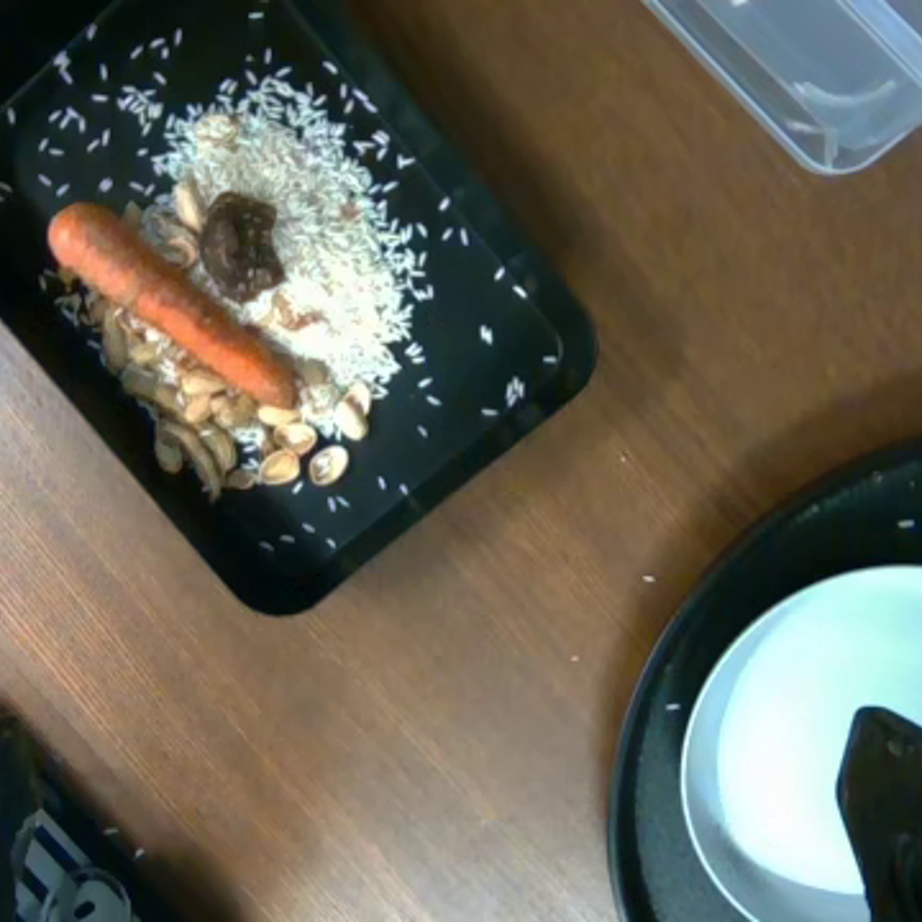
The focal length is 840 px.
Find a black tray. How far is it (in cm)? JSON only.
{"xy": [280, 541], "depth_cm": 38.4}
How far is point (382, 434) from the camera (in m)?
0.377
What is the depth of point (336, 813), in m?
0.400
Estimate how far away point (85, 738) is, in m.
0.399
